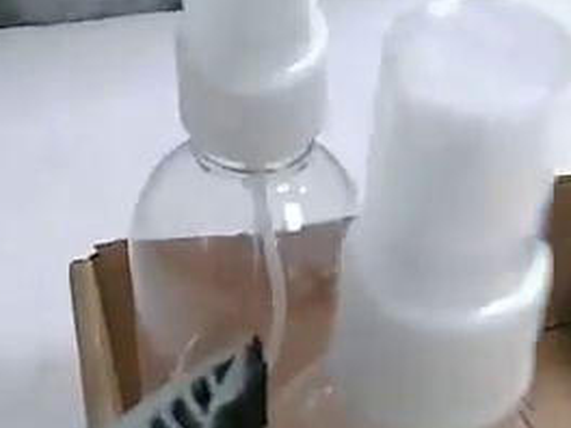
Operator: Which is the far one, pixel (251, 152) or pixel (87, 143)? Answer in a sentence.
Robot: Pixel (87, 143) is deeper.
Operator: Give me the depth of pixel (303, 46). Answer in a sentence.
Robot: It's 13.8 cm away.
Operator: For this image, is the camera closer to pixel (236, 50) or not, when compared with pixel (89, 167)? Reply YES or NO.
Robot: YES.
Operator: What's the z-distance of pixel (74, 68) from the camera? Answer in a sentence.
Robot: It's about 37.6 cm away.
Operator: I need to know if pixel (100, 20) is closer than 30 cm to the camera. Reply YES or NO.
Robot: NO.
